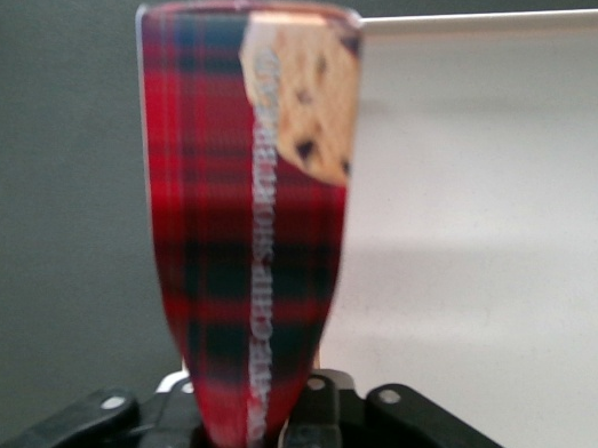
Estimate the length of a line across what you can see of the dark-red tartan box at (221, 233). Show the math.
Real span ≈ 3.7 cm
Endpoints: (152, 238), (343, 226)
Span in the image = √((343 − 152)² + (238 − 226)²) = 191 px
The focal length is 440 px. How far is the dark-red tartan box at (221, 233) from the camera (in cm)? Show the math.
Distance = focal length × real span / span in the image = 440 × 3.7 / 191 = 8.5 cm
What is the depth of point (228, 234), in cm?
8.3
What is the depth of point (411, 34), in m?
0.233
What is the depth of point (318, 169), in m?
0.083
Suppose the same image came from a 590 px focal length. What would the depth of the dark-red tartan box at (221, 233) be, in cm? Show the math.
Distance = focal length × real span / span in the image = 590 × 3.7 / 191 = 11.4 cm
